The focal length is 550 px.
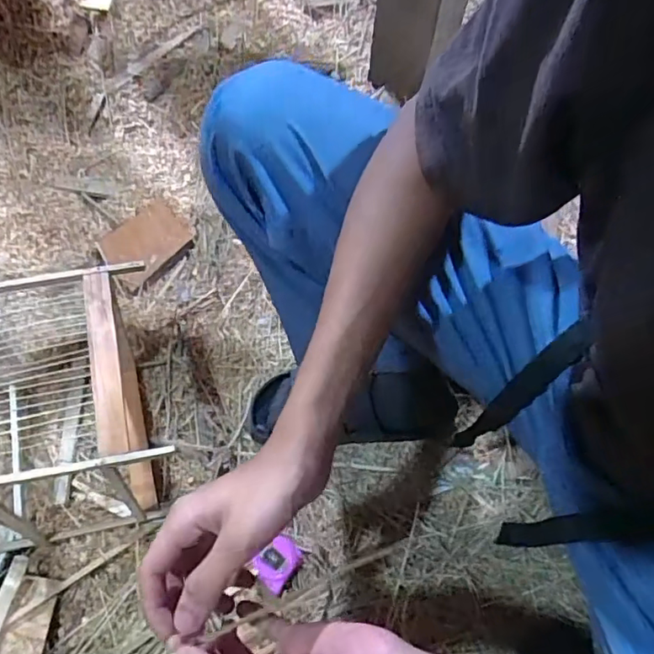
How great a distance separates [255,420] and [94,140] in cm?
56.5

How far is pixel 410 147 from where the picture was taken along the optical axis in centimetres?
39.4

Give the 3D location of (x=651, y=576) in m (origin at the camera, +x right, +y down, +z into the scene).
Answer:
(0.239, 0.186, 0.419)

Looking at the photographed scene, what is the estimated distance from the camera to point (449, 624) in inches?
25.33

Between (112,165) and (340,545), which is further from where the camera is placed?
(112,165)

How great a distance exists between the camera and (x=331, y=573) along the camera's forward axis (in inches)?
26.15

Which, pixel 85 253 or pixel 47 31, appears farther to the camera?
pixel 47 31

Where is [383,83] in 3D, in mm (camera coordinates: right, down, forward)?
(87, -389, 923)

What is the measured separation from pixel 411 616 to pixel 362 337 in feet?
1.446

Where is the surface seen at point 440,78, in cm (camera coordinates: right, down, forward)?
(6.9, -15.2, 35.7)

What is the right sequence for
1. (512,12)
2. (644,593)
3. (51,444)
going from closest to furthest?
1. (512,12)
2. (644,593)
3. (51,444)

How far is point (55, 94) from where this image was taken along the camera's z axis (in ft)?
2.972

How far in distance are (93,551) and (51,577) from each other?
0.180 ft

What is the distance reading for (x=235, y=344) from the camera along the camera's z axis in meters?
0.781

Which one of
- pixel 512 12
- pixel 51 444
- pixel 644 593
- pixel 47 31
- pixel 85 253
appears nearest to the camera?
pixel 512 12

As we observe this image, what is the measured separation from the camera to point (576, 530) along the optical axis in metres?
0.480

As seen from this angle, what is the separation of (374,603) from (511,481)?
236 millimetres

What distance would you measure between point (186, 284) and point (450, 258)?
454 millimetres

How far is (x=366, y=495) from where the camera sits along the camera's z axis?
0.720 meters

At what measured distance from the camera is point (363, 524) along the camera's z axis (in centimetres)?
70.0

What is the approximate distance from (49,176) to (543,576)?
0.919 metres

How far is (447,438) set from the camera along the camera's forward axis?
2.531 feet

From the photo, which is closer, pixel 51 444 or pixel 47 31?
pixel 51 444
